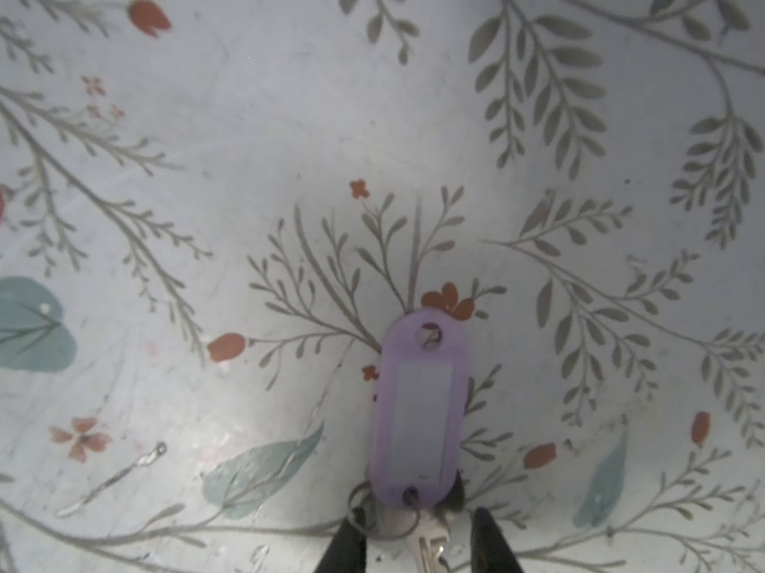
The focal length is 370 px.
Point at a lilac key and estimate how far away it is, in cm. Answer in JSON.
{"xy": [423, 386], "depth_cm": 9.2}
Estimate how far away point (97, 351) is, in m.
0.080
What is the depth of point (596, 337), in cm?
9.8
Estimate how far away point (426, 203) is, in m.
0.084
